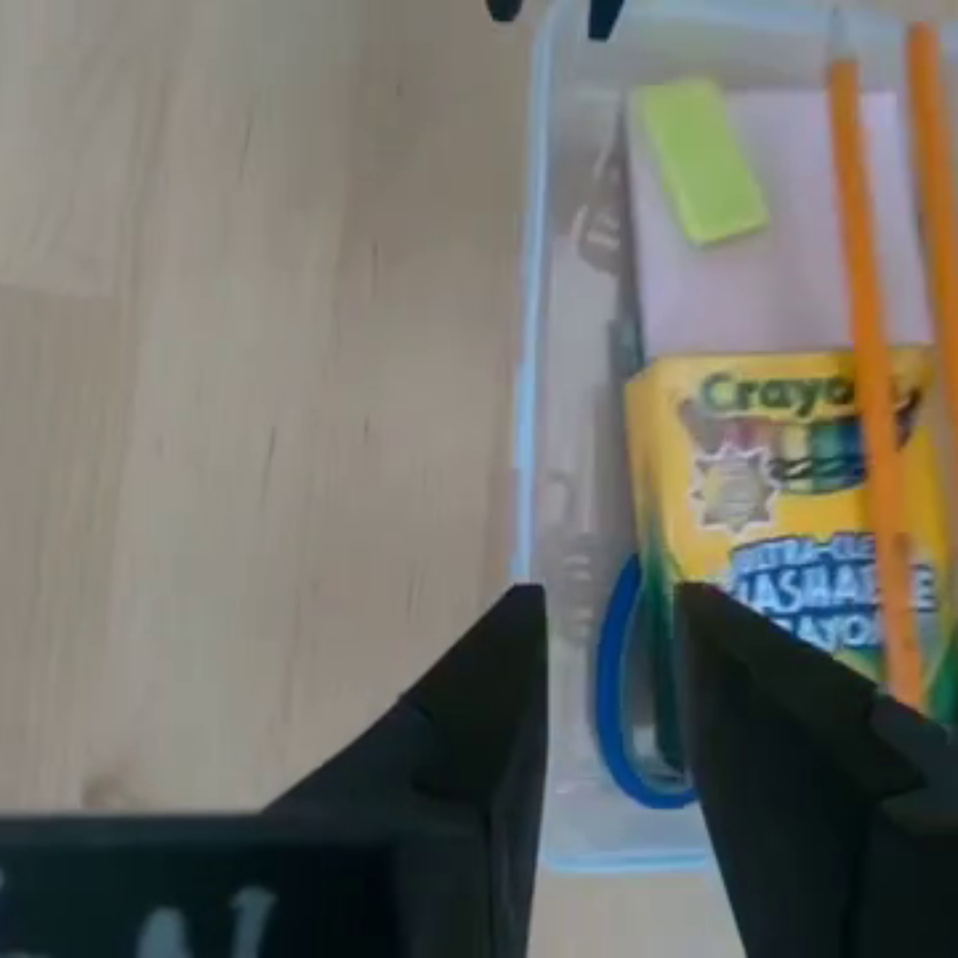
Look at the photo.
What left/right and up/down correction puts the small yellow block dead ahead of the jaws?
1.4 inches to the right and 2.2 inches up

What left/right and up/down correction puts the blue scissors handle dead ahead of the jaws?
0.5 inches to the right and 3.1 inches down

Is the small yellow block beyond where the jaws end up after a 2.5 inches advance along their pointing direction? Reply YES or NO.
YES

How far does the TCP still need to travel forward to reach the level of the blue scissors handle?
~3.7 inches

